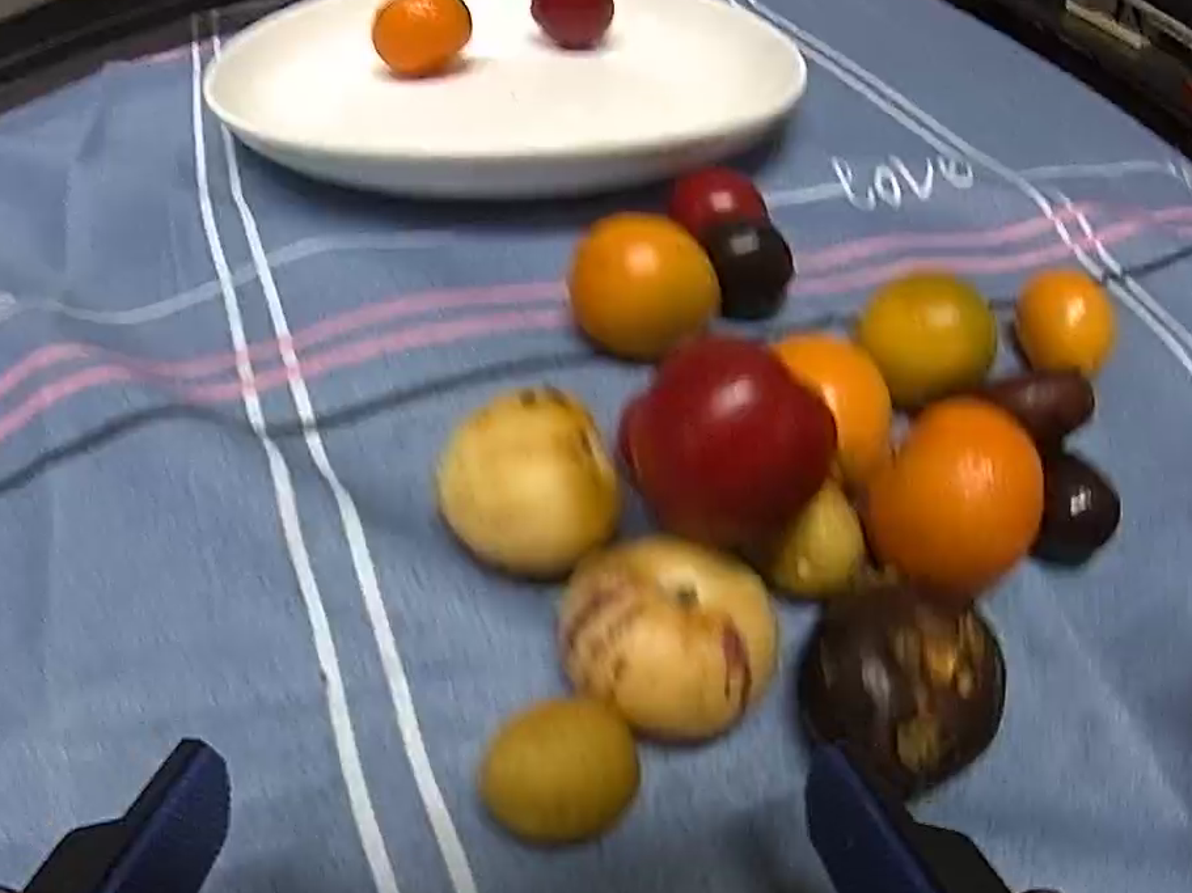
Input: If the picture were reflected across its vertical centre line, is the large orange at x=955, y=507 then to the left or right of the small yellow-brown round fruit at x=562, y=761?
Output: left
Input: If this shot were displayed unmirrored, unlike a selfie preview, is the small yellow-brown round fruit at x=562, y=761 on the right or left of the large orange at x=955, y=507?
Output: left
Input: Cutting away the image from the top down, is the small yellow-brown round fruit at x=562, y=761 gone before the red fruit at x=728, y=448?
Output: no
